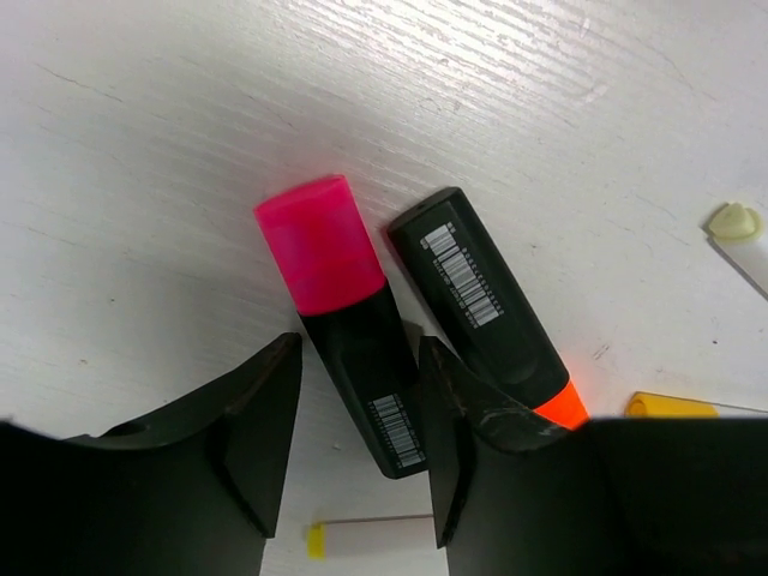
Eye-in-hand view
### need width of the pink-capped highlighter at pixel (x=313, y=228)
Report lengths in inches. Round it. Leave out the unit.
1

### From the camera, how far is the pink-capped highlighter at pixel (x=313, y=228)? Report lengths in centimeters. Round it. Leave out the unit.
12

